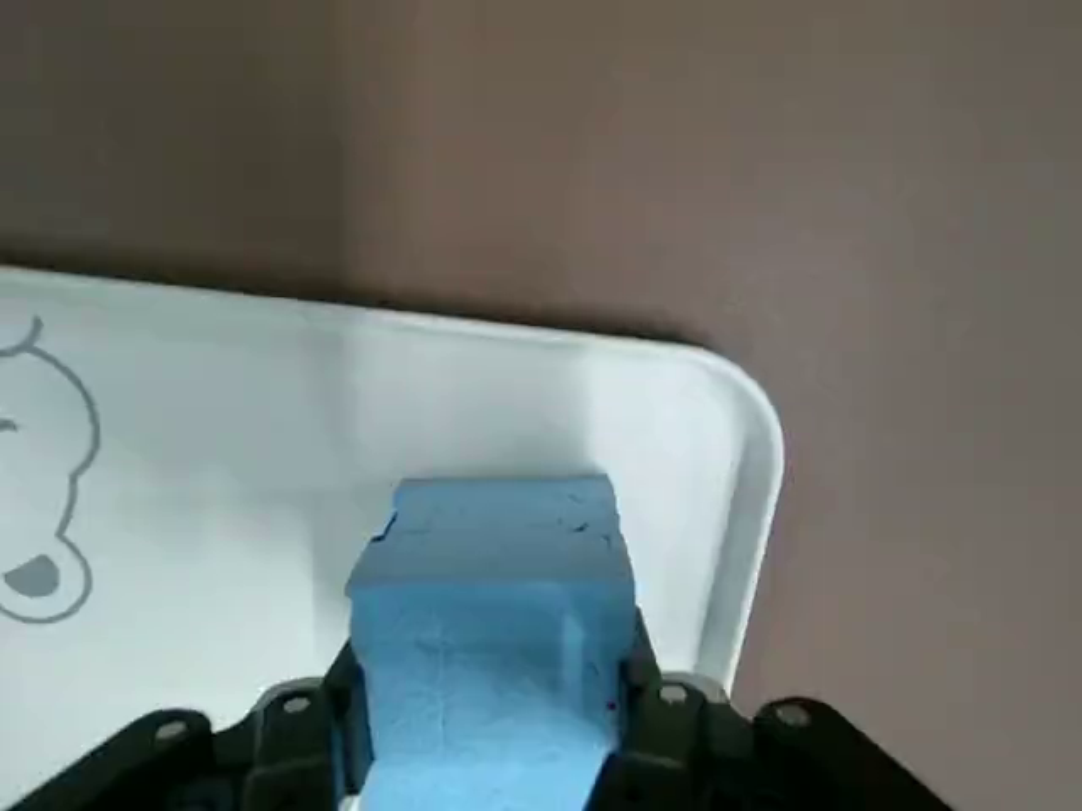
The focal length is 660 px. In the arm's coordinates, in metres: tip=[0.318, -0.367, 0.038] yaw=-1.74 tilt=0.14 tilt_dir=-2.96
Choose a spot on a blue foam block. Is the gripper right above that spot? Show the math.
Blue foam block: at (496, 583)
Going straight down, the gripper lands at: (507, 637)
Error right in the image ≈ -0.001 m
Error up in the image ≈ 0.026 m
Image right, in the arm's axes = (cos(yaw), sin(yaw)) = (cos(-1.74), sin(-1.74)) = (-0.168, -0.986)
Image up, in the arm's axes = (-sin(yaw), cos(yaw)) = (0.986, -0.168)
Move = error right · image right + error up · image up = -0.001 · (-0.168, -0.986) + 0.026 · (0.986, -0.168) = (0.026, -0.003) m
Goal = tip + move = (0.318, -0.367) + (0.026, -0.003) = (0.344, -0.370) m
Distance to move = √(0.026² + (-0.003)²) = 0.026 m
Lined up (within 0.02 m)? 0.026 ≥ 0.02, so no
